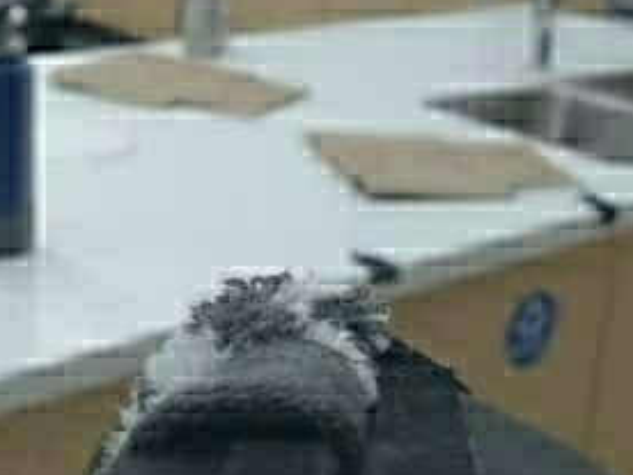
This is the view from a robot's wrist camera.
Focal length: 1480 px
**Point to a white island counter, then give the depth in cm. (Use can't see it if it's out of view.)**
column 152, row 246, 147 centimetres

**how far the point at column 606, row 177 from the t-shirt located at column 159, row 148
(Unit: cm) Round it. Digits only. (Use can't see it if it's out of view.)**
can't see it

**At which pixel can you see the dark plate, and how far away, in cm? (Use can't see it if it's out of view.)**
can't see it

**What's the camera depth reading for the point at column 37, row 444? (Unit: cm) Round it. Digits only.**
125

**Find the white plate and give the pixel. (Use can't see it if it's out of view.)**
can't see it

